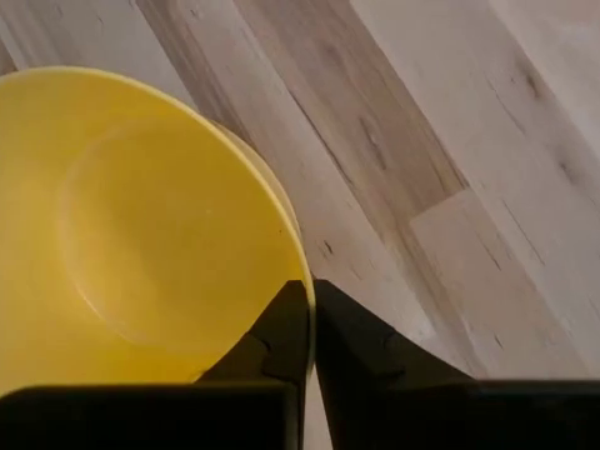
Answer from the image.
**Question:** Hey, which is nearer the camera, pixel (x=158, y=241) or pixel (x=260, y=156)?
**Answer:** pixel (x=158, y=241)

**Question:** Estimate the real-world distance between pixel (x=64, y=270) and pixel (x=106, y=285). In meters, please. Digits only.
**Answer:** 0.016

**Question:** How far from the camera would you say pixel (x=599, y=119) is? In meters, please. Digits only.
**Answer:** 0.163

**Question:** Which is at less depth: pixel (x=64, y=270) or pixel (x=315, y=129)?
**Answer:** pixel (x=64, y=270)

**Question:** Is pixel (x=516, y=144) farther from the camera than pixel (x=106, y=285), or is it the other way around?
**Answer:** pixel (x=516, y=144)

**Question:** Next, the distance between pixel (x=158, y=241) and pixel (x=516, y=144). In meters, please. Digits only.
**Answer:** 0.148

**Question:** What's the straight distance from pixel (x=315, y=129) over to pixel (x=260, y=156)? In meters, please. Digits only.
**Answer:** 0.030

